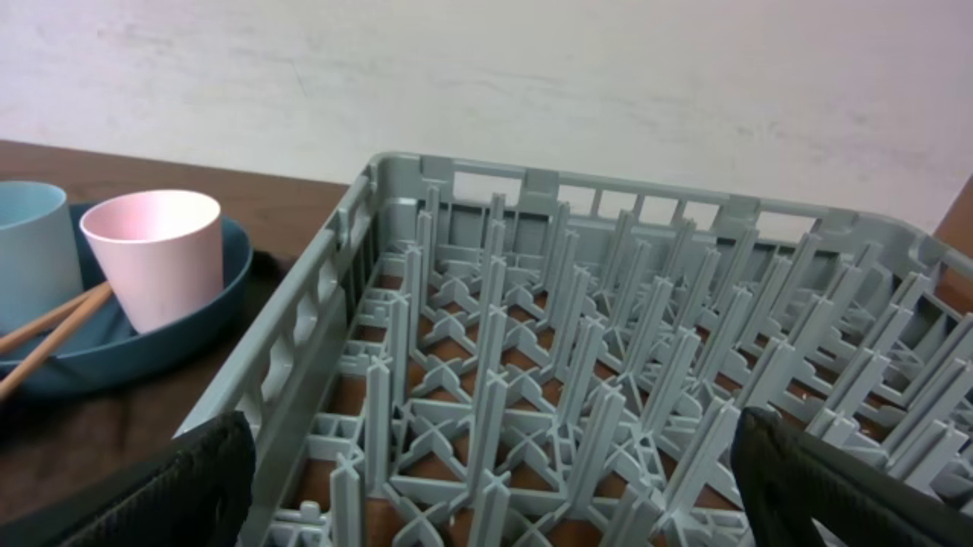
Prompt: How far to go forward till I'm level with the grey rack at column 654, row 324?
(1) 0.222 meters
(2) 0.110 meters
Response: 1

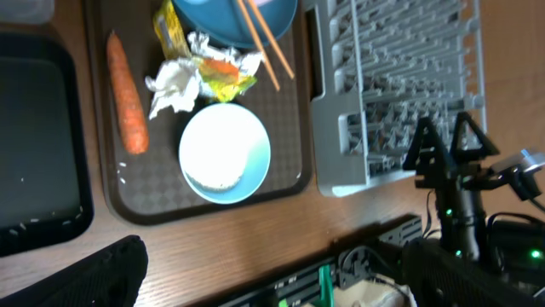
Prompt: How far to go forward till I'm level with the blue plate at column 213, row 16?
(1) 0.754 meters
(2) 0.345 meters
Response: 2

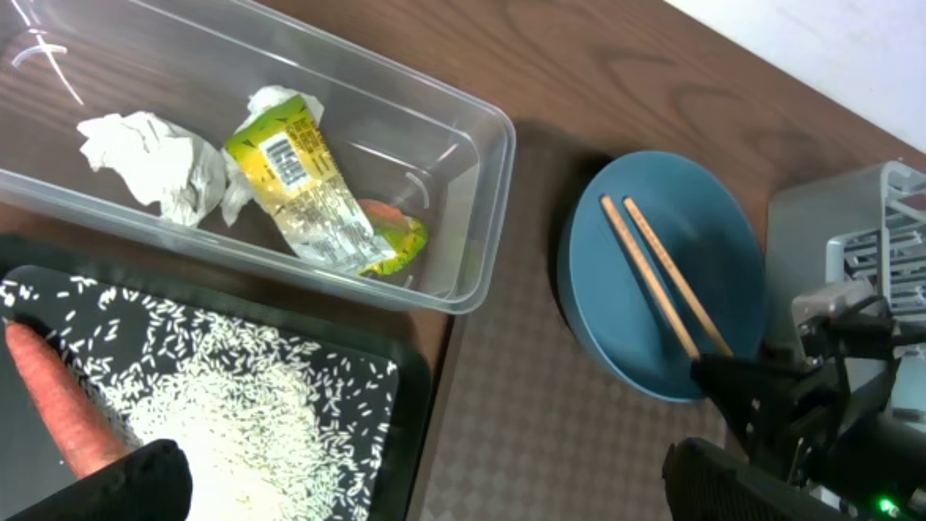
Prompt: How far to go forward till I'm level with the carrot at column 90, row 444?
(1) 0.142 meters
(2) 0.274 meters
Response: 1

